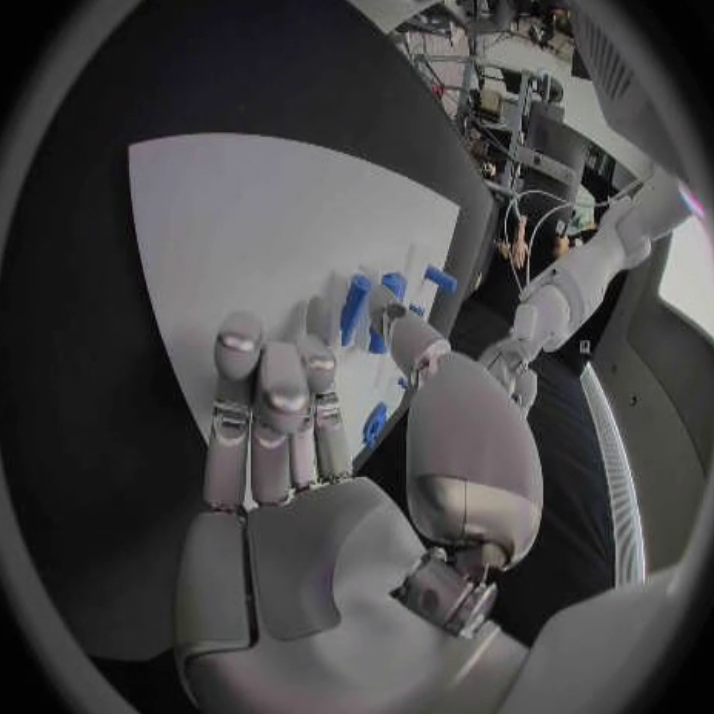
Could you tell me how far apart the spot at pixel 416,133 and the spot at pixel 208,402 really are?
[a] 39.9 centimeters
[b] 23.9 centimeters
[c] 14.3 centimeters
b
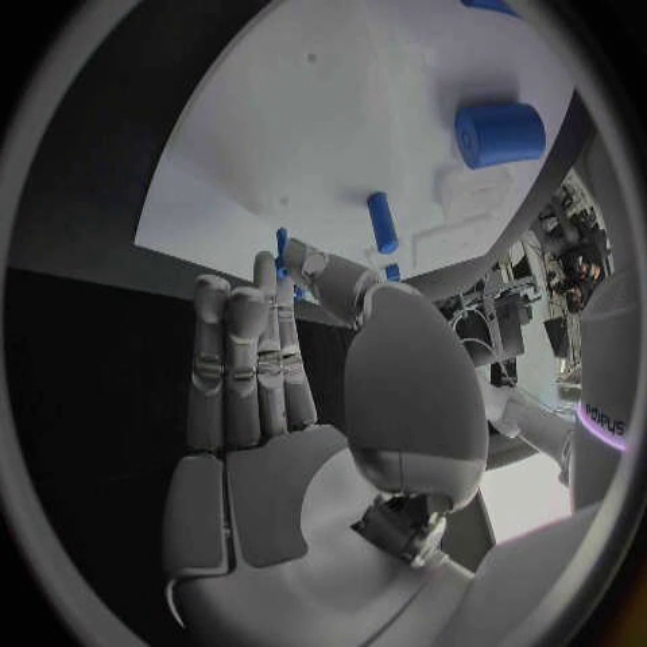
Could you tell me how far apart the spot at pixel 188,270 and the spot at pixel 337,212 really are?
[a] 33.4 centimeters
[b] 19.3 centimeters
b
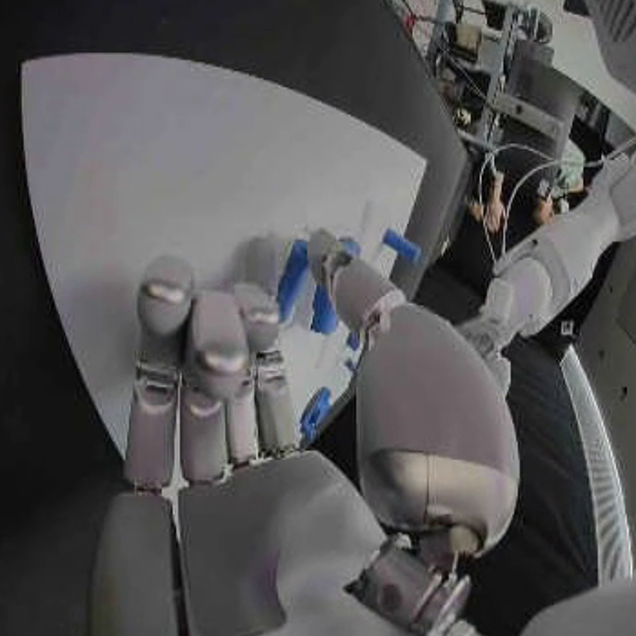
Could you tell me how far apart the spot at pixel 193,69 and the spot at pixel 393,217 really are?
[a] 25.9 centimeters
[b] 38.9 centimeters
a
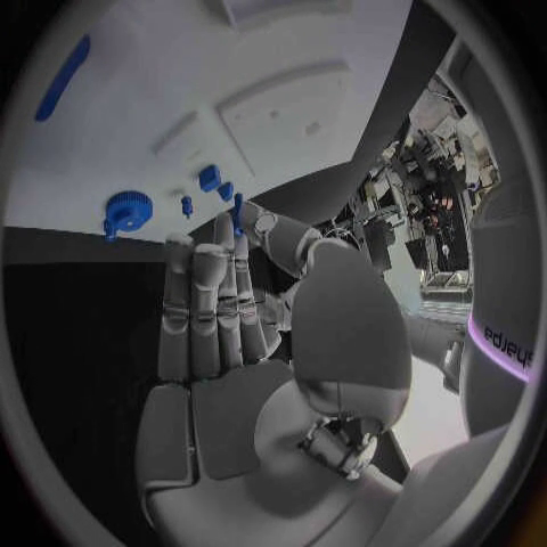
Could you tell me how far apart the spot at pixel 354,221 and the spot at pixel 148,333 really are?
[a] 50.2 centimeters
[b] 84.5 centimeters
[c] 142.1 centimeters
c
